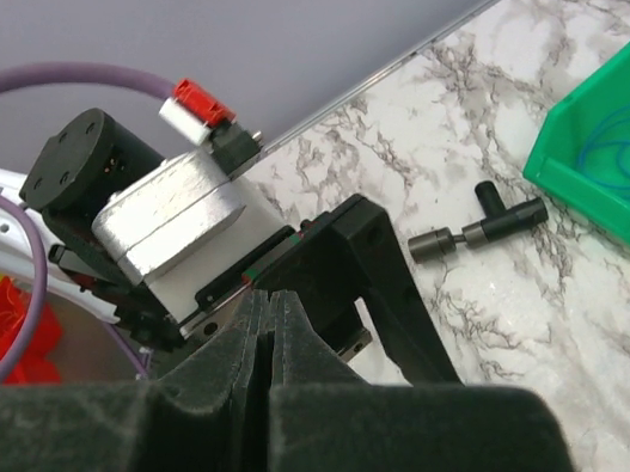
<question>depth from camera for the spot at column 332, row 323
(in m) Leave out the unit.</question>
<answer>0.229</answer>
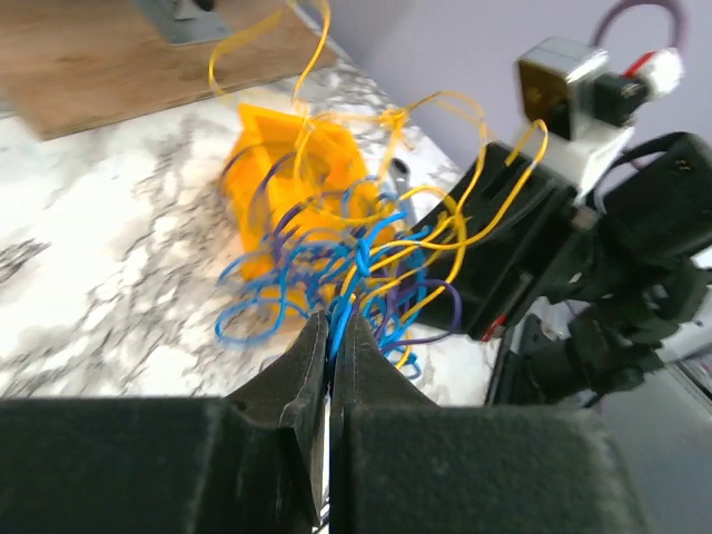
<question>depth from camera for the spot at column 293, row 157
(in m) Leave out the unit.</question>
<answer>0.427</answer>
